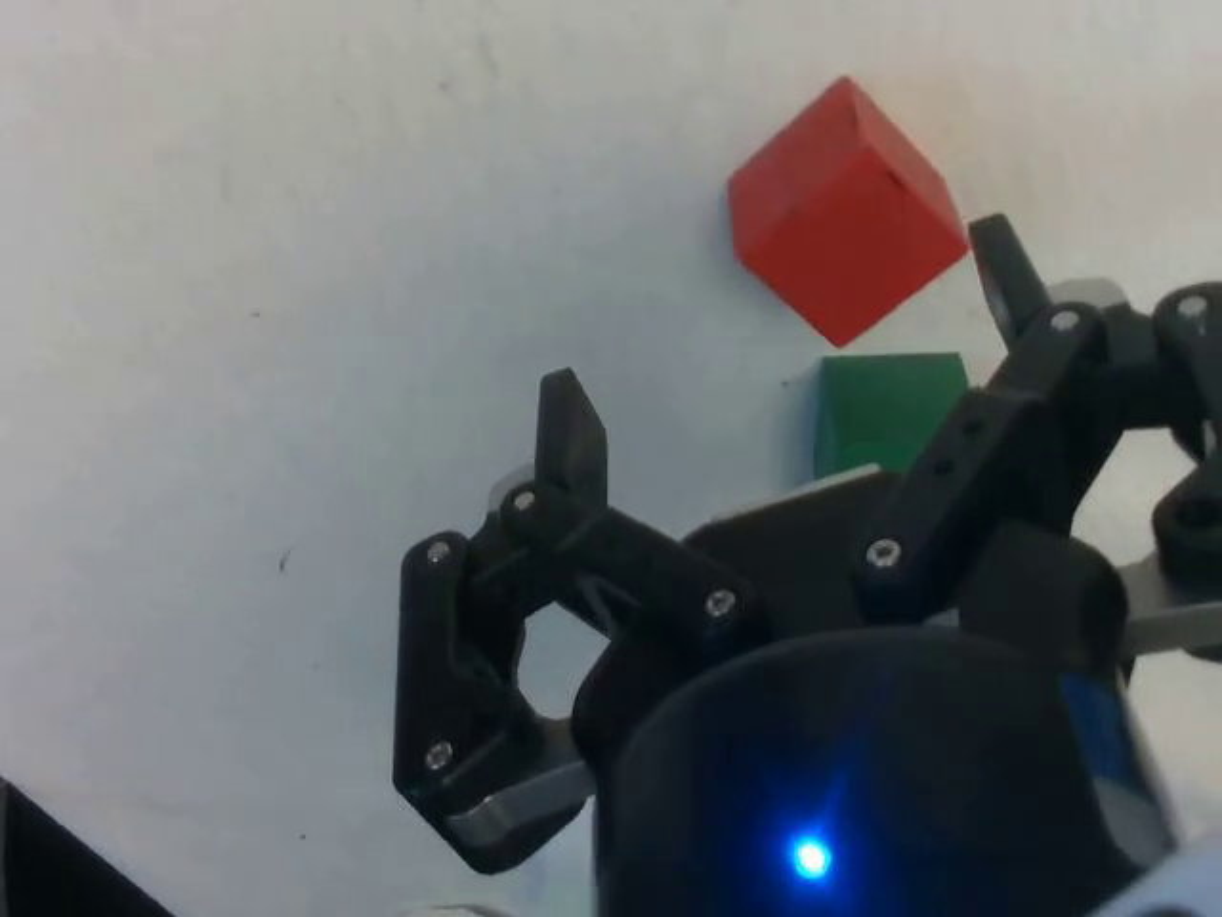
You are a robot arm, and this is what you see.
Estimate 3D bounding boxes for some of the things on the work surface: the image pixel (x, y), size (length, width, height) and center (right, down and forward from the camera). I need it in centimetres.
- red block: [841, 214], [5.0, 5.0, 5.0], [7.0, -7.7, 35.2] cm

